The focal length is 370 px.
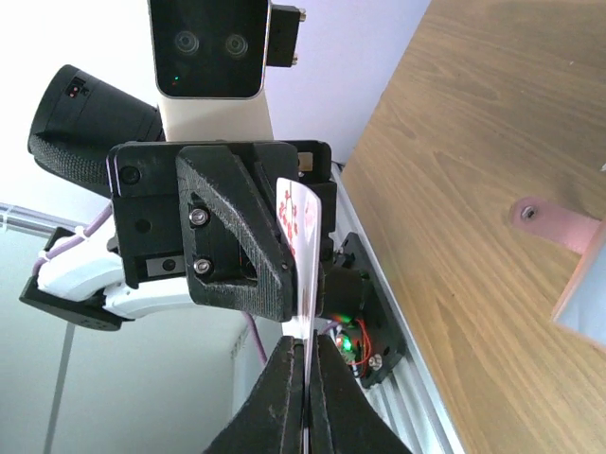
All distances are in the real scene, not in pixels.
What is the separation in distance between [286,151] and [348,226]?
38.5 cm

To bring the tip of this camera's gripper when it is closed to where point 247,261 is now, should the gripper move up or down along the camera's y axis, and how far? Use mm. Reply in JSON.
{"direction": "up", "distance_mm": 19}

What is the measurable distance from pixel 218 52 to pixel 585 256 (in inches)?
8.85

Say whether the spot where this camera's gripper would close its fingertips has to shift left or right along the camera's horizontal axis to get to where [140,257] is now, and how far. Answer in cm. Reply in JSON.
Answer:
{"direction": "left", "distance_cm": 7.3}

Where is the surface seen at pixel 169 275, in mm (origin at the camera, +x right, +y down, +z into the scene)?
(-62, 22, 169)

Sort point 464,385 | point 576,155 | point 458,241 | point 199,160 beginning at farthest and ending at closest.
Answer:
1. point 458,241
2. point 464,385
3. point 576,155
4. point 199,160

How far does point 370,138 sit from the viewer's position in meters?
0.546

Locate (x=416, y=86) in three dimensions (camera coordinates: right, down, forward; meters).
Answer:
(0.140, -0.179, 0.464)

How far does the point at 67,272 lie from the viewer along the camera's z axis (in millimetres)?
376

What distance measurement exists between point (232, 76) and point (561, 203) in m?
0.221

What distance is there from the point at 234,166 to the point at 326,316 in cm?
30.1

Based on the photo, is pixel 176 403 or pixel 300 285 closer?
pixel 300 285

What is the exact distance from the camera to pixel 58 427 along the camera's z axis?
858 mm

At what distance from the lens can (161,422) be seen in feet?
3.047

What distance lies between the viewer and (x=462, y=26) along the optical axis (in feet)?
1.330

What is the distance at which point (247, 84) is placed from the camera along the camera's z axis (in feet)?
0.495

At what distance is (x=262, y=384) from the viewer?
0.067 metres

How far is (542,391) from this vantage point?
0.217m

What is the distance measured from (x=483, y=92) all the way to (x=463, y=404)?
270 mm

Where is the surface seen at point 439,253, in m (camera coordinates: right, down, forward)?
(0.122, 0.023, 0.335)

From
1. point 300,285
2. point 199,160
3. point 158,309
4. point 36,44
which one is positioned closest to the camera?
point 300,285

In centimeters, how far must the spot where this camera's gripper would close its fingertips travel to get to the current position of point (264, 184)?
6.1

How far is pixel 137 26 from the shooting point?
1.610 feet

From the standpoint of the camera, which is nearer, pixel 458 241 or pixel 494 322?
pixel 494 322

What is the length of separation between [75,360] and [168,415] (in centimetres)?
26.8

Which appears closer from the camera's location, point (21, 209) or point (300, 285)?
point (300, 285)

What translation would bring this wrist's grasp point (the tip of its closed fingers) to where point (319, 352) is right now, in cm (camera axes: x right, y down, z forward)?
(0.3, -0.6, -1.5)
